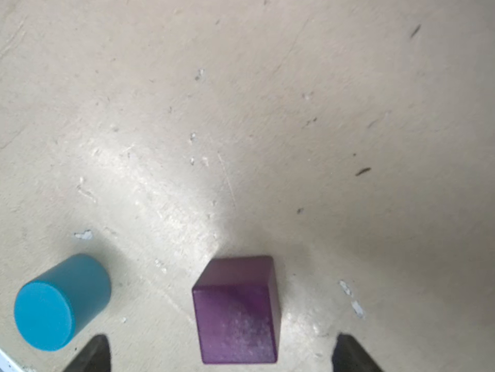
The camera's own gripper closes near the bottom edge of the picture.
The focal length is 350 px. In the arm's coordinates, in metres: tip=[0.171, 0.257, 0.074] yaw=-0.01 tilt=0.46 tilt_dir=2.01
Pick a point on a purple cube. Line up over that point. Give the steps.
Purple cube: pixel (236, 300)
Going straight down, the gripper lands at: (244, 304)
Gap right in the image: about -0.003 m
Gap up in the image: about 0.001 m
Image right, in the arm's axes = (cos(yaw), sin(yaw)) = (cos(-0.01), sin(-0.01)) = (1.000, -0.010)
Image up, in the arm's axes = (-sin(yaw), cos(yaw)) = (0.010, 1.000)
Move = gap right * image right + gap up * image up = -0.003 * (1.000, -0.010) + 0.001 * (0.010, 1.000) = (-0.003, 0.001) m
New position = tip + move = (0.171, 0.257) + (-0.003, 0.001) = (0.168, 0.258) m
Length of the move = sqrt((-0.003)^2 + 0.001^2) = 0.003 m
Lined up to begin with (within 0.02 m)? 0.003 < 0.02, so yes
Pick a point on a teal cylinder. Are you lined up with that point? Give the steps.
Teal cylinder: pixel (58, 300)
Going straight down, the gripper lands at: (244, 304)
Gap right in the image: about -0.079 m
Gap up in the image: about -0.007 m
Image right, in the arm's axes = (cos(yaw), sin(yaw)) = (cos(-0.01), sin(-0.01)) = (1.000, -0.010)
Image up, in the arm's axes = (-sin(yaw), cos(yaw)) = (0.010, 1.000)
Move = gap right * image right + gap up * image up = -0.079 * (1.000, -0.010) + (-0.007) * (0.010, 1.000) = (-0.079, -0.006) m
New position = tip + move = (0.171, 0.257) + (-0.079, -0.006) = (0.092, 0.251) m
Length of the move = sqrt((-0.079)^2 + (-0.006)^2) = 0.079 m
Lined up (within 0.02 m)? 0.079 >= 0.02, so no
